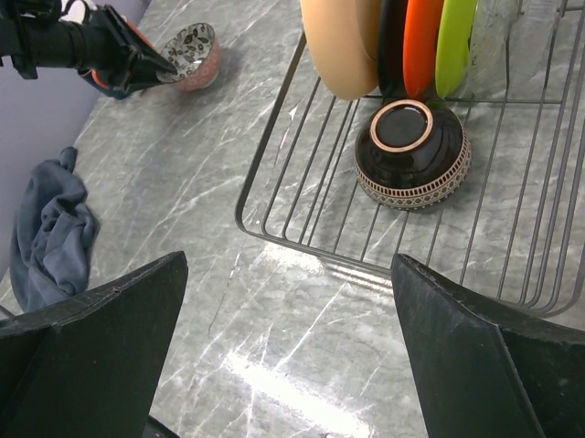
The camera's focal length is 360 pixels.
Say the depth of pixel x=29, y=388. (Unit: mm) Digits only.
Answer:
65
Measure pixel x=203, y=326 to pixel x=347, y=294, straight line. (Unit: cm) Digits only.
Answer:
18.3
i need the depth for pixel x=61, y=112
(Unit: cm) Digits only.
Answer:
74.2
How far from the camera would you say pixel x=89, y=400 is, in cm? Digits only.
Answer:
8.3
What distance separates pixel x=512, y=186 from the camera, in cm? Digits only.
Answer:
33.4
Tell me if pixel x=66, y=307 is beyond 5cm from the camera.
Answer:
yes
